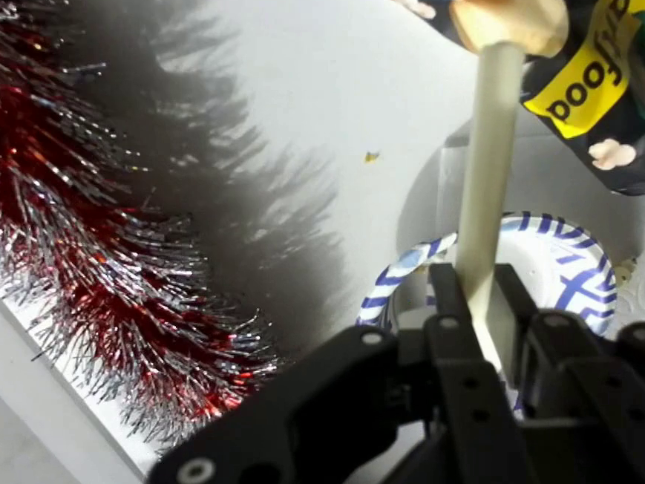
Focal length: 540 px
<question>Estimate how far the cream spoon at <490, 135> lies from the spot at <568, 468> in the physical scene.</question>
<answer>8.2 cm</answer>
<question>Estimate how far the spot at <4, 240> lies from the spot at <226, 154> in the physical scene.</question>
<answer>9.6 cm</answer>
<question>Estimate how far the spot at <421, 177> lies from the spot at <153, 69> in the physical scene.</question>
<answer>13.5 cm</answer>
<question>Estimate how far the spot at <149, 122> lies from the spot at <68, 276> in the physical scene.</question>
<answer>7.6 cm</answer>
<question>How far is the cream spoon at <490, 135> from where the picture was taken?</question>
<answer>13.5 cm</answer>
<question>The spot at <68, 276> vs the spot at <568, 468>: how much deeper into the scene is the first?</question>
<answer>16.0 cm</answer>
<question>Is the spot at <153, 69> at less than 10 cm from the camera? (Y/N)</question>
<answer>N</answer>
<question>what depth is the spot at <226, 154> at</question>
<answer>26.5 cm</answer>
